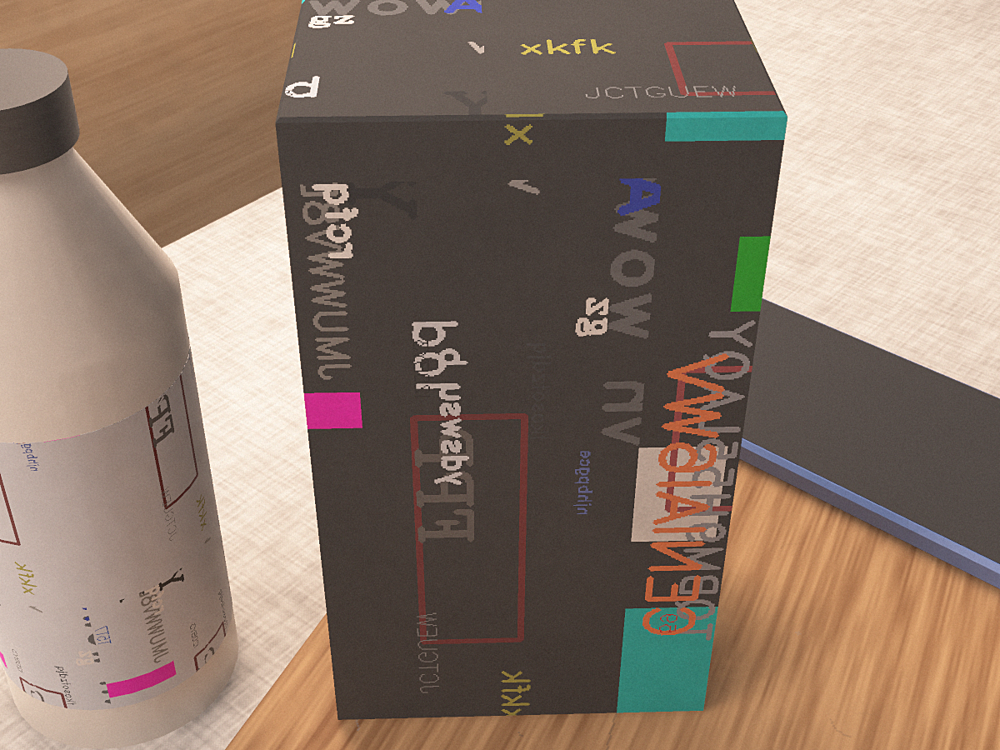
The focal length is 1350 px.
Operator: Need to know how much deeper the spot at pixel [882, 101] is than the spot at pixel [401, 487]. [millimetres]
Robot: By about 344 millimetres.
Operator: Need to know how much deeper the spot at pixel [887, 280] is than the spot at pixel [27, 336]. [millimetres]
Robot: By about 246 millimetres.
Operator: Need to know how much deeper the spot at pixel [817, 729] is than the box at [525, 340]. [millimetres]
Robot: By about 67 millimetres.
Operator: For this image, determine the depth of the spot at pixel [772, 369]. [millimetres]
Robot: I'd say 450 millimetres.
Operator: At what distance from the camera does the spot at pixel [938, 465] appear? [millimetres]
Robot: About 411 millimetres.
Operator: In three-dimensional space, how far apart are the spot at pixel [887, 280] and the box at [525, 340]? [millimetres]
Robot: Somewhere around 281 millimetres.
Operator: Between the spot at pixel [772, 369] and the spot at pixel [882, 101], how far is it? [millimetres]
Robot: Just about 247 millimetres.
